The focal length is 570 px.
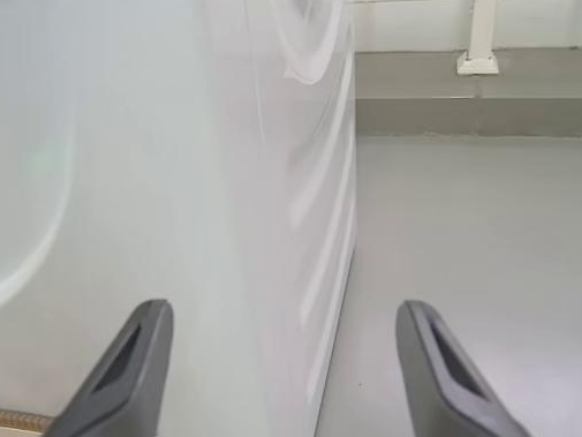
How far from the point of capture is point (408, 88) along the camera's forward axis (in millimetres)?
979

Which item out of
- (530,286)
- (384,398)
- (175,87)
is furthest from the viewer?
(530,286)

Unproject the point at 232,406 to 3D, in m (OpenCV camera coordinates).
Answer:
(-0.038, 0.118, 0.352)

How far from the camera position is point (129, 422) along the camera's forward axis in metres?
0.08

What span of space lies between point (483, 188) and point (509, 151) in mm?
122

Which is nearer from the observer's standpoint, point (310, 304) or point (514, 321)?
point (310, 304)

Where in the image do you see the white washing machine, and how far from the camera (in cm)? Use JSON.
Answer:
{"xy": [175, 98], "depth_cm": 23.3}

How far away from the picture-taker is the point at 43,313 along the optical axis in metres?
0.34

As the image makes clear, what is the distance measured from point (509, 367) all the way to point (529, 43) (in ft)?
2.31

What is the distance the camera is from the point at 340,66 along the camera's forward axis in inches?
20.42

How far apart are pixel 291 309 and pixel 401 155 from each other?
0.65 metres

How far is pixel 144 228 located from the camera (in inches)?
11.01

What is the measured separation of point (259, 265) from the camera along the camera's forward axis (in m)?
0.29

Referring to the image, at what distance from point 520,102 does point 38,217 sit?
828 mm

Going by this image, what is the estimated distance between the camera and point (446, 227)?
796 mm

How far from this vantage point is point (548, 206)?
822mm

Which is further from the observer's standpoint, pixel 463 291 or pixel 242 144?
pixel 463 291

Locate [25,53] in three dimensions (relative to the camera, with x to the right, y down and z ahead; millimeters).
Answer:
(-124, -77, 255)
